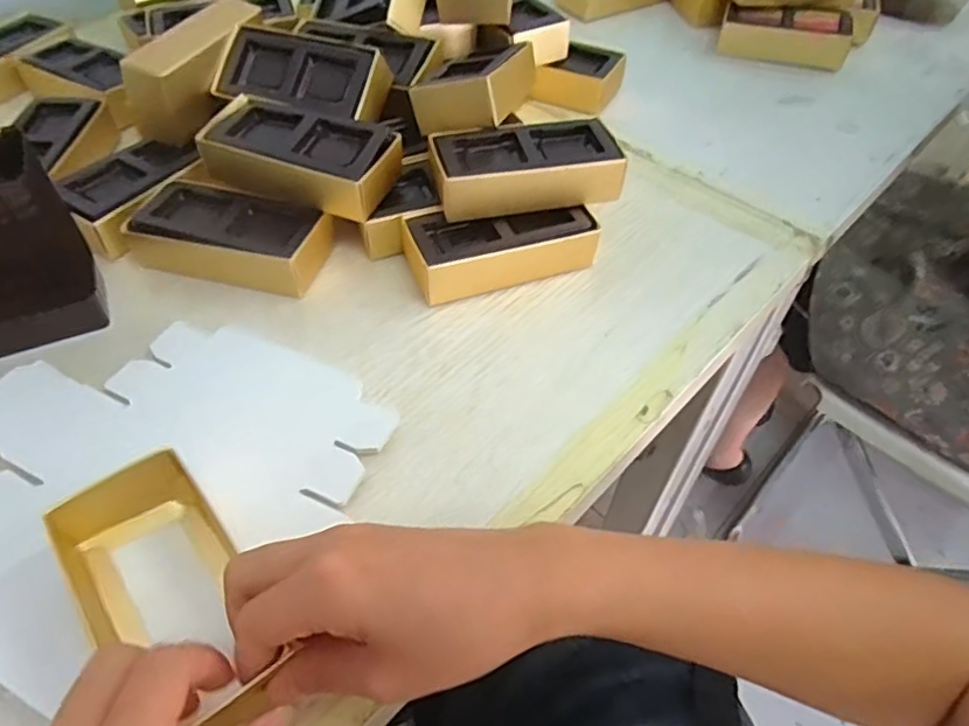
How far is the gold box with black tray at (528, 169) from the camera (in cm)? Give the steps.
Endpoints: (436, 179), (625, 156)
True span ≈ 12.1 cm
Span in pixels = √((625 − 436)² + (179 − 156)²) = 190 px
Focal length ≈ 660 px
Depth = focal length × true span / span in pixels = 660 × 12.1 / 190 = 42.0 cm
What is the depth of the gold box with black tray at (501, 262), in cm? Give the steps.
Endpoints: (409, 266), (595, 219)
True span ≈ 12.4 cm
Span in pixels = √((595 − 409)² + (266 − 219)²) = 192 px
Depth = focal length × true span / span in pixels = 660 × 12.4 / 192 = 42.6 cm
